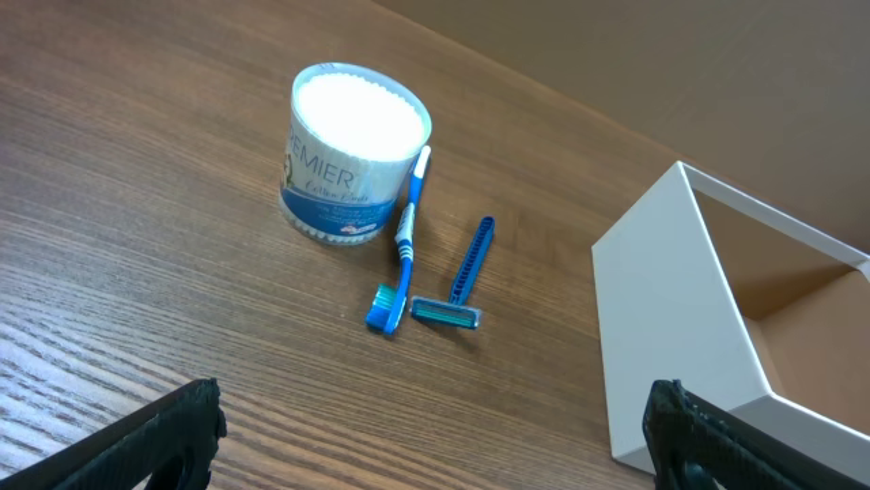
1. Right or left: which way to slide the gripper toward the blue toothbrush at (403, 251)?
Left
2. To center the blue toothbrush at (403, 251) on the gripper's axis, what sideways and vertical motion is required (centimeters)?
Left 2.2 centimeters / down 5.7 centimeters
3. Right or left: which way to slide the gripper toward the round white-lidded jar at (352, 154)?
Left
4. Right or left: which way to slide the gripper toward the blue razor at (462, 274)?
Right
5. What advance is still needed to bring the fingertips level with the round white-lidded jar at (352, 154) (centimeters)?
15.8 centimeters
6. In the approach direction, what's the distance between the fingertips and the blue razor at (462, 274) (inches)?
7.6 inches
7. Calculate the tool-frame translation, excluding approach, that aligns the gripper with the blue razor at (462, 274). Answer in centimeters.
Right 1.8 centimeters / down 7.8 centimeters
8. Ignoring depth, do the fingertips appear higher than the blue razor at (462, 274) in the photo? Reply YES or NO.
NO
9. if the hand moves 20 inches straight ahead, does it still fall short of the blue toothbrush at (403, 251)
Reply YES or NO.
NO
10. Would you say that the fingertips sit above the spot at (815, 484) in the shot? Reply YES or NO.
YES
